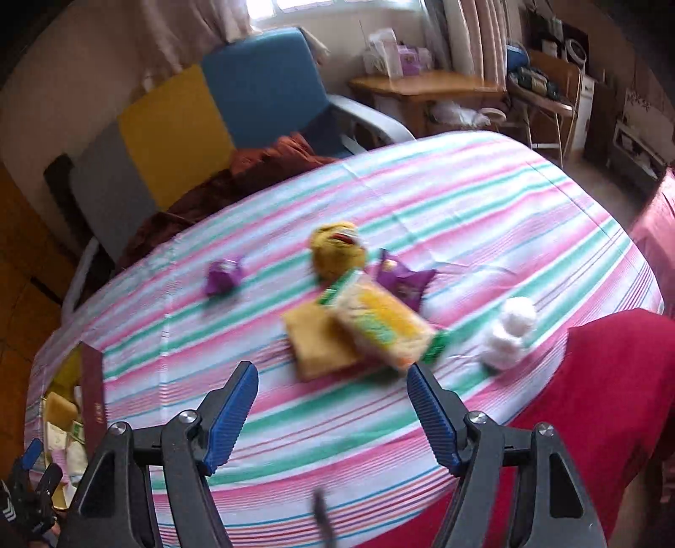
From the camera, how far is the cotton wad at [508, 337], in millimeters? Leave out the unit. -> 184
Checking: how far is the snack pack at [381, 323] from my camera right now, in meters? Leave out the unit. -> 0.22
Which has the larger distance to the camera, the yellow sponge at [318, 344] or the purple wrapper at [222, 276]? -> purple wrapper
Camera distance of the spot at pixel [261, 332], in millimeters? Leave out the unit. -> 284
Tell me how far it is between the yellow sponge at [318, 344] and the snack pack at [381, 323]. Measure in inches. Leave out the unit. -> 2
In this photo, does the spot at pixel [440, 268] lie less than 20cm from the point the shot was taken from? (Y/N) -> N.
